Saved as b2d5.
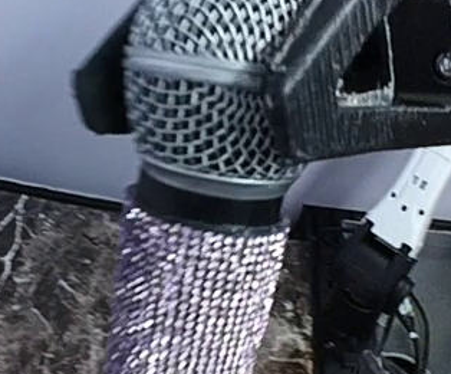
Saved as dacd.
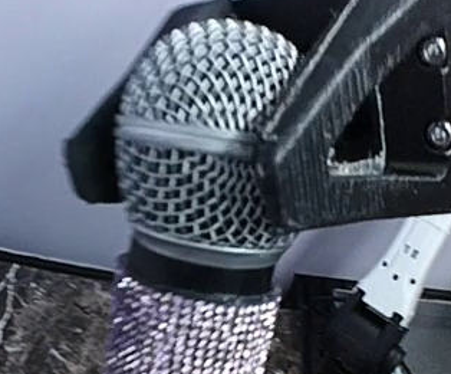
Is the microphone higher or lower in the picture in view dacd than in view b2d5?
lower
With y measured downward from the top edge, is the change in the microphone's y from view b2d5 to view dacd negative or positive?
positive
